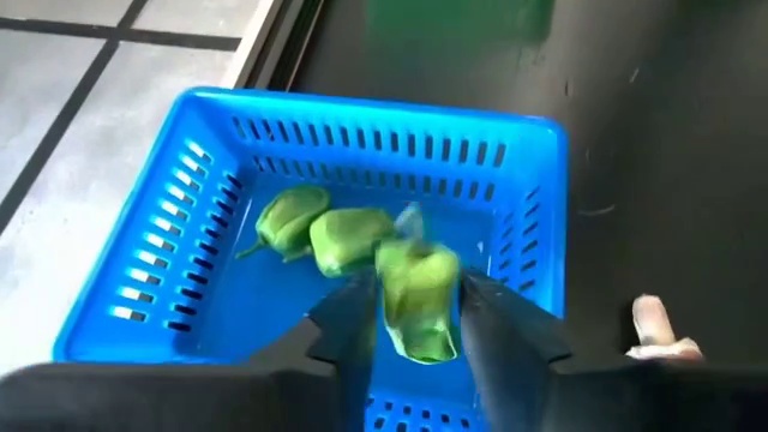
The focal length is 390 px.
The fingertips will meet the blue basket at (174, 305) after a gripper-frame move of 99 mm to the left, 34 mm down and 43 mm forward.
